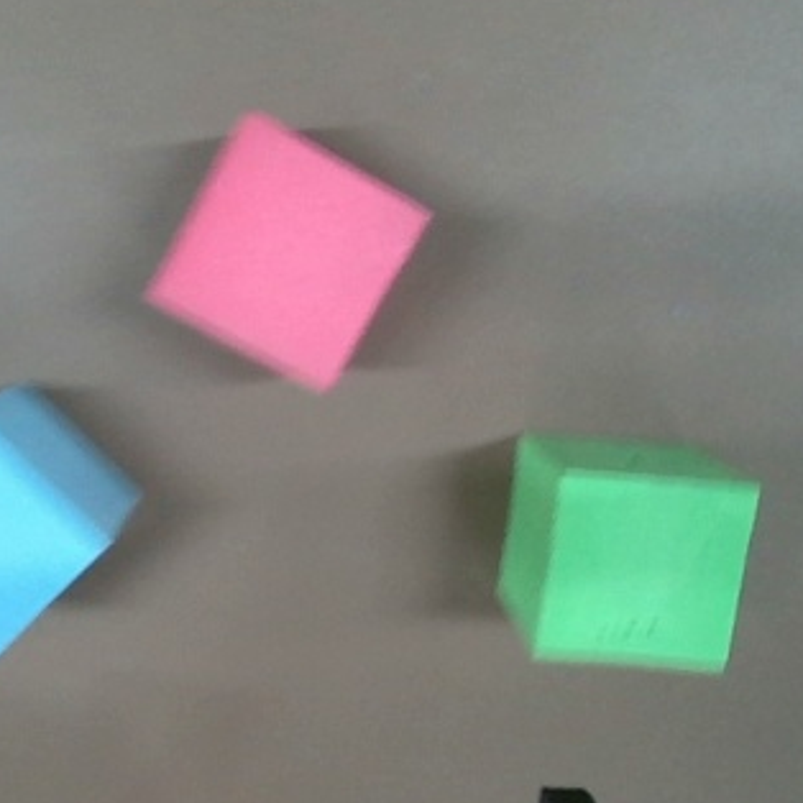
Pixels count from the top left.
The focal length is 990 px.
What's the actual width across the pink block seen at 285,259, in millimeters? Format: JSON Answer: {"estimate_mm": 60}
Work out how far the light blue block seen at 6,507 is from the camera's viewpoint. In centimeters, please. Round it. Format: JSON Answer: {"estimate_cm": 30}
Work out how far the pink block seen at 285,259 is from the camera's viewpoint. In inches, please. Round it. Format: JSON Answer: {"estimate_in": 11}
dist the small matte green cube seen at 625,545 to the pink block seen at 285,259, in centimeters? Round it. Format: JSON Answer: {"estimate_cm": 13}
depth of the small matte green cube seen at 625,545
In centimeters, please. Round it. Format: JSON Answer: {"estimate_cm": 30}
